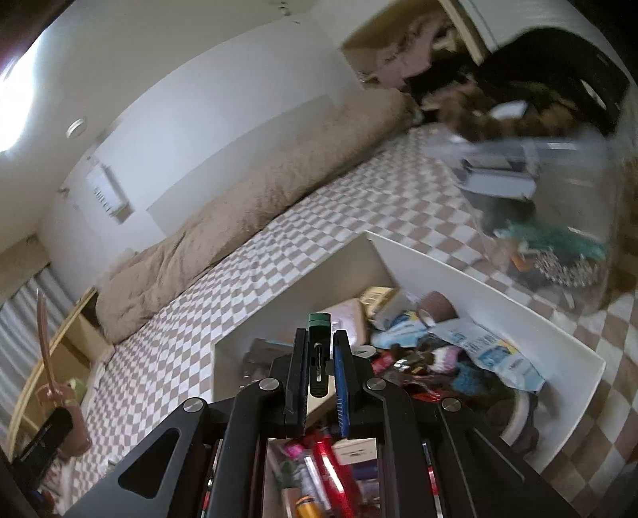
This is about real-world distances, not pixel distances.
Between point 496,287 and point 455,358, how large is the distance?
0.180m

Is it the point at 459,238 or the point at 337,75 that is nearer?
the point at 459,238

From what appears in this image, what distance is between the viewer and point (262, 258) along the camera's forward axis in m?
0.737

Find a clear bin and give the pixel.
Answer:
[558,223]

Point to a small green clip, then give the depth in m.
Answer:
[319, 351], 0.116 m

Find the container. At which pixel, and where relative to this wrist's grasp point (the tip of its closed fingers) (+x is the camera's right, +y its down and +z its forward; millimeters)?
[518,319], offset (136, -5, 0)

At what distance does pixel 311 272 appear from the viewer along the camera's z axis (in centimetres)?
31.5

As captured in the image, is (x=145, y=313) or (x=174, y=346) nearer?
(x=174, y=346)

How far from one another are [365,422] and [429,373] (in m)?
0.146

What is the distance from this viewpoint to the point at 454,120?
0.166 m

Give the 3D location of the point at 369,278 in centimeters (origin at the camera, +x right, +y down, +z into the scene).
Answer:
(6.7, 0.6, 34.1)

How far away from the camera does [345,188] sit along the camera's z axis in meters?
0.820

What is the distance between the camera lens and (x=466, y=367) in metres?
0.147

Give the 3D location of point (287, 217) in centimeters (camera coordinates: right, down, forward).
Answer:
(-12.9, -21.5, 90.7)

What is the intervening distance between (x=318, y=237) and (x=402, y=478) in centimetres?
62.7

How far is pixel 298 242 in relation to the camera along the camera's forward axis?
687 millimetres

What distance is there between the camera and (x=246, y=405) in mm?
67

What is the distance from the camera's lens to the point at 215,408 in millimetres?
70

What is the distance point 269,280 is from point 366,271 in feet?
1.104

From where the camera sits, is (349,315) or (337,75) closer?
(349,315)
